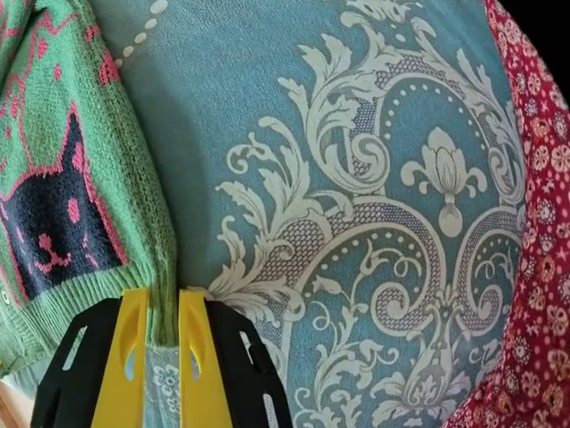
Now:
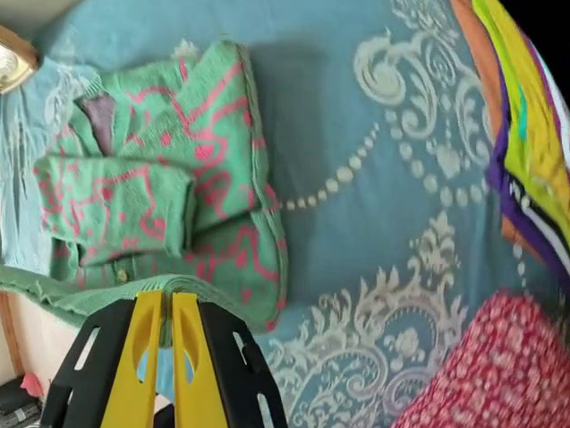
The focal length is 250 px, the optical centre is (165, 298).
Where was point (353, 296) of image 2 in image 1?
[287, 121]
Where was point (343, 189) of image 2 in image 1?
out of view
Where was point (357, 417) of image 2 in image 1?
[415, 379]
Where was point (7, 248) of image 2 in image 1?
out of view
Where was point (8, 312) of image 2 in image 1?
out of view
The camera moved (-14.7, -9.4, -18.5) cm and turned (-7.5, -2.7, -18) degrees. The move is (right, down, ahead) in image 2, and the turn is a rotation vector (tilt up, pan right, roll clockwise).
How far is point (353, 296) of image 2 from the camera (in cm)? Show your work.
Same point in image 1: (287, 121)
Lens distortion: too large to triangulate
Estimated depth ≈ 29.2 cm
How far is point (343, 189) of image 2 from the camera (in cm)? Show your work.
Same point in image 1: out of view, so can't triangulate
Estimated depth ≈ 26.3 cm
